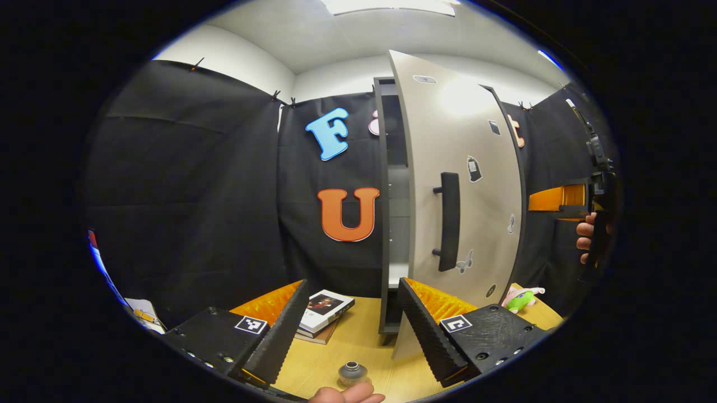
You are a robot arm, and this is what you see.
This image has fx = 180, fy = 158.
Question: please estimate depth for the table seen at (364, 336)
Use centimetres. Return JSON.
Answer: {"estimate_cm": 46.6}

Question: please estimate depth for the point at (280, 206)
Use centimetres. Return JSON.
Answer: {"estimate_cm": 87.5}

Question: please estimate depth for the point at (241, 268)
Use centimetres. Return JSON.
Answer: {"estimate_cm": 64.7}

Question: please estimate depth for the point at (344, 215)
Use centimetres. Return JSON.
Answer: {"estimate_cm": 83.4}

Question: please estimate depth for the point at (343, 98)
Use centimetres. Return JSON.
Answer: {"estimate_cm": 94.9}

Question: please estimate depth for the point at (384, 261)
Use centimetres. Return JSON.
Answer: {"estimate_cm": 36.7}

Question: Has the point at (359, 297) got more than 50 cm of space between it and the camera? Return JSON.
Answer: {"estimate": true}

